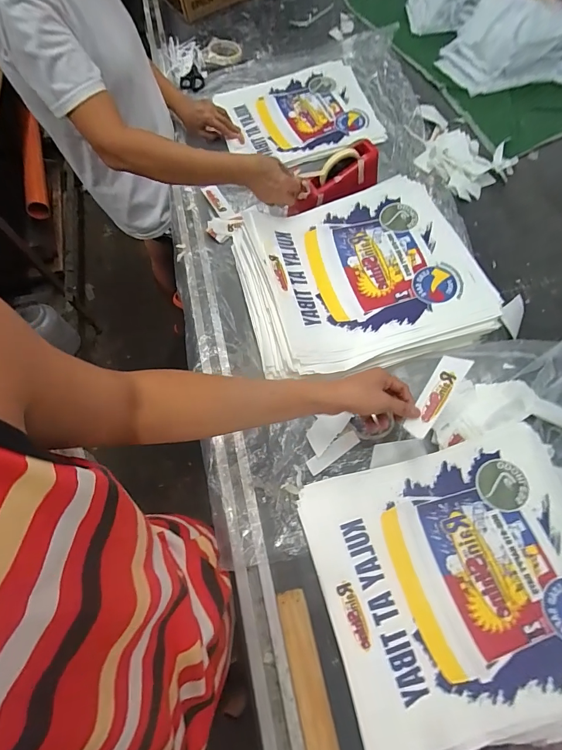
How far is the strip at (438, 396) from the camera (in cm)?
54.1
